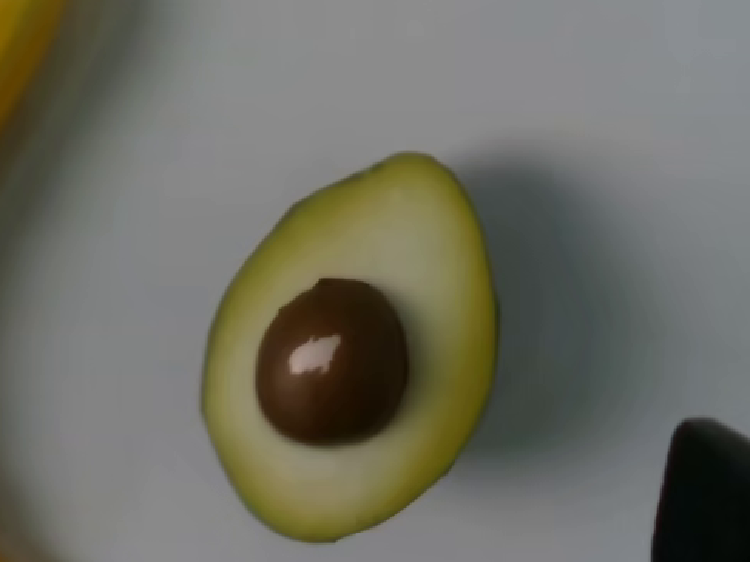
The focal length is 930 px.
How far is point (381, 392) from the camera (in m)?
0.200
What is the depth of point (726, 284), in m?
0.227
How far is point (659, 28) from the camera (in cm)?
22.1
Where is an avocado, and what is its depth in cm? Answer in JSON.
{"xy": [352, 349], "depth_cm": 19.8}
